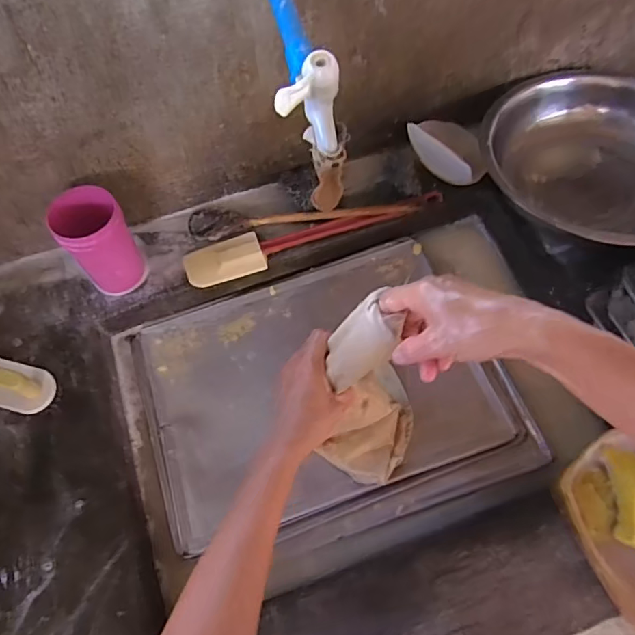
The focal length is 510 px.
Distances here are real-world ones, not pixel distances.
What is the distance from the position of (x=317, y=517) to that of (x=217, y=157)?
509mm

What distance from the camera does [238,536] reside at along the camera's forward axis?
39.0 centimetres

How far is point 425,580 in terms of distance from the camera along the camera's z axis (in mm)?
555

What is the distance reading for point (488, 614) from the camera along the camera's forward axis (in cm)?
54.6

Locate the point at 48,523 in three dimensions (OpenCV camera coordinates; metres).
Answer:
(-0.320, 0.244, 0.583)

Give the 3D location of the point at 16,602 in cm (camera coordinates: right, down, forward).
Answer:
(-33.8, 32.0, 55.0)

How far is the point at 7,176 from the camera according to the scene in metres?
0.622

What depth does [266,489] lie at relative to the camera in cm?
41.7

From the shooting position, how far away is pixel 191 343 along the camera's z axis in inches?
29.14

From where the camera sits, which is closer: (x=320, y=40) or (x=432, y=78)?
(x=320, y=40)

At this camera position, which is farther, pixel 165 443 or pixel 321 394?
pixel 165 443

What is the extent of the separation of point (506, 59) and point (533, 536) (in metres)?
0.652

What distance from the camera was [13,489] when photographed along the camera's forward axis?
0.598m

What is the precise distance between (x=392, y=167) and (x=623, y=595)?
0.603 metres

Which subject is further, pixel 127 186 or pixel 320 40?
pixel 127 186

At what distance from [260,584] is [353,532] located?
10.87 inches

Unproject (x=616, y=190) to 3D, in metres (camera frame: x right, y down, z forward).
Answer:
(0.439, -0.187, 0.769)

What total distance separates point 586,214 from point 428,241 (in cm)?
22.7

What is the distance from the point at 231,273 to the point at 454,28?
1.451 ft

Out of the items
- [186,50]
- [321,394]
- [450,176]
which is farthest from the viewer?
[450,176]

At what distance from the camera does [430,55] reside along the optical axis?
70.3cm

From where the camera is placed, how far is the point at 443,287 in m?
0.368

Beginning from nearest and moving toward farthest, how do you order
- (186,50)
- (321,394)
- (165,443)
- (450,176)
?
(321,394), (186,50), (165,443), (450,176)
